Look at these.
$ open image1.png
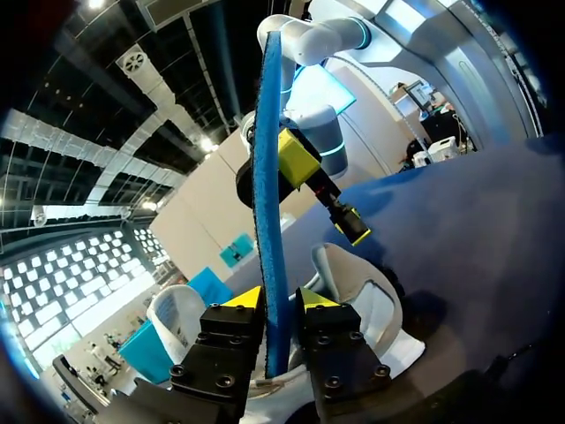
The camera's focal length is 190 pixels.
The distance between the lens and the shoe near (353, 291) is 0.11 meters.
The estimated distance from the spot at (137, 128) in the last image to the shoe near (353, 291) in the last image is 5.31 meters.
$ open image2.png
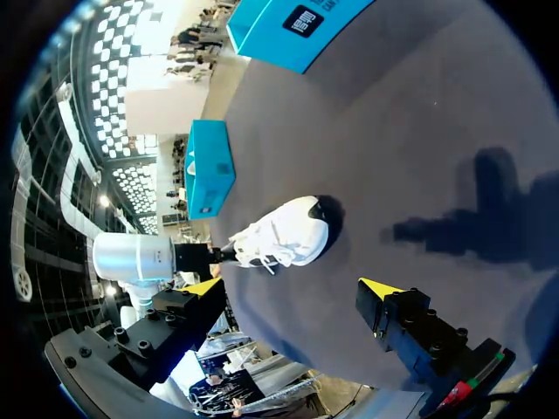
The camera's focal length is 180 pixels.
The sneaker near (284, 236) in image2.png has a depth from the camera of 0.28 meters.
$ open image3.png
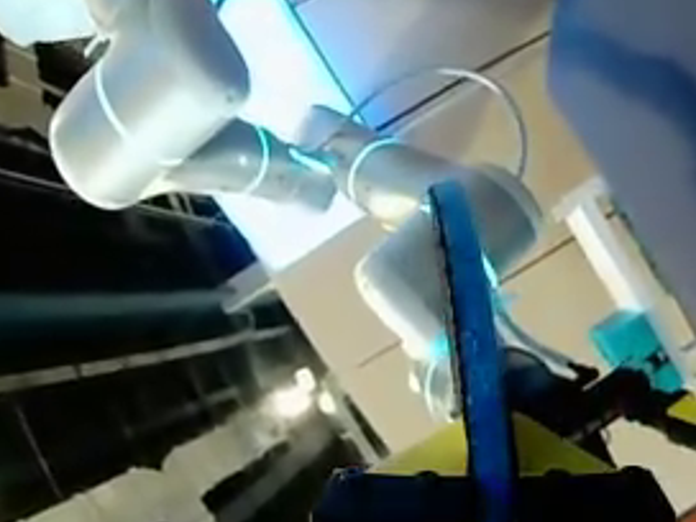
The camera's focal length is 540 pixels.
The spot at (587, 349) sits 2.13 meters from the camera.
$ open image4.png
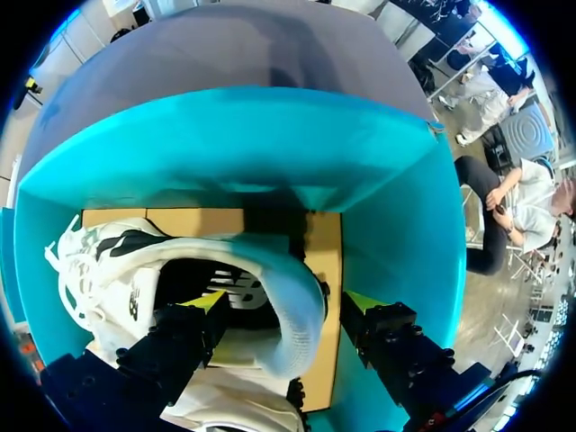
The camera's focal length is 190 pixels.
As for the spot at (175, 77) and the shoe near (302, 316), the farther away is the spot at (175, 77).
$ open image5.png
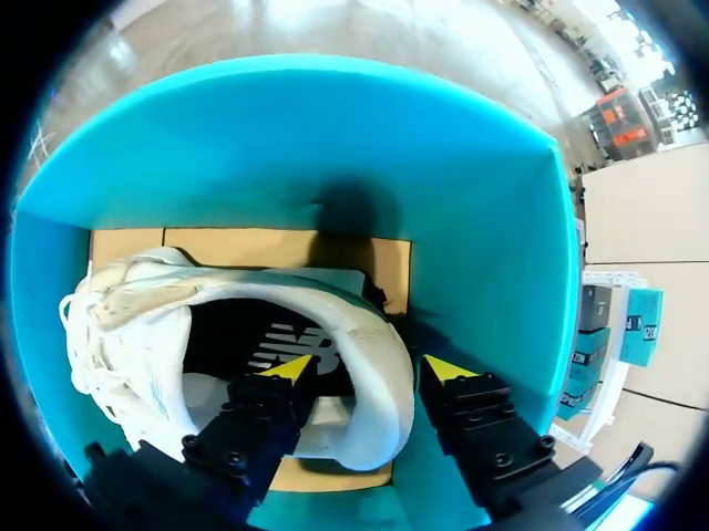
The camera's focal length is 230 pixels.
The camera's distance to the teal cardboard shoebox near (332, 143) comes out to 0.07 meters.
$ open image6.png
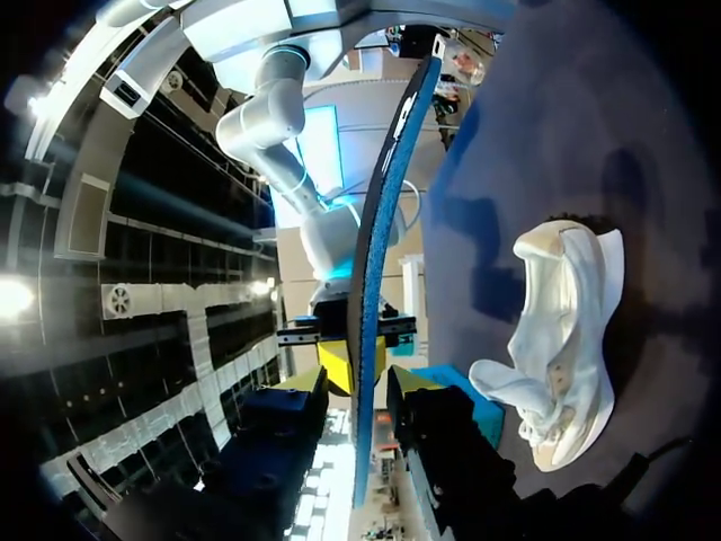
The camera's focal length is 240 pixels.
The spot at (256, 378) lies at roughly 5.78 meters from the camera.
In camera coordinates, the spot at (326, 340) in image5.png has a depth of 0.12 meters.
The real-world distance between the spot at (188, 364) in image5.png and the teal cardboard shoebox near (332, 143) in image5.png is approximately 0.15 meters.
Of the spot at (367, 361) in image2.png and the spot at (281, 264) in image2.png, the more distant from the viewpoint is the spot at (281, 264) in image2.png.
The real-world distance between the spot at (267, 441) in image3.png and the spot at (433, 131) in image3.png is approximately 4.94 meters.
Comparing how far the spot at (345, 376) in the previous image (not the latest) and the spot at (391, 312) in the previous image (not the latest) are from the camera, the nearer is the spot at (345, 376) in the previous image (not the latest).
